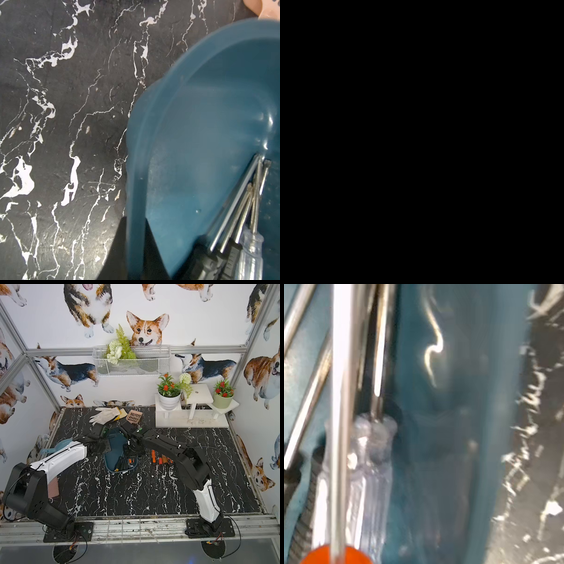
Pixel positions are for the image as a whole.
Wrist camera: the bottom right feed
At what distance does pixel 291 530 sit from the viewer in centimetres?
15.0

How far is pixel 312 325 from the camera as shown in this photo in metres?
0.122

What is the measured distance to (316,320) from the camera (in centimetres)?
12.2

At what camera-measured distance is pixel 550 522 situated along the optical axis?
16.4cm

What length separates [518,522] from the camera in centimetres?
16.5

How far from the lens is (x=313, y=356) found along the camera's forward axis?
0.126 metres

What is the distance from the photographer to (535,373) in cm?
15.4

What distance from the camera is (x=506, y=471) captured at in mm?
161

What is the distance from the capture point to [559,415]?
6.16 inches
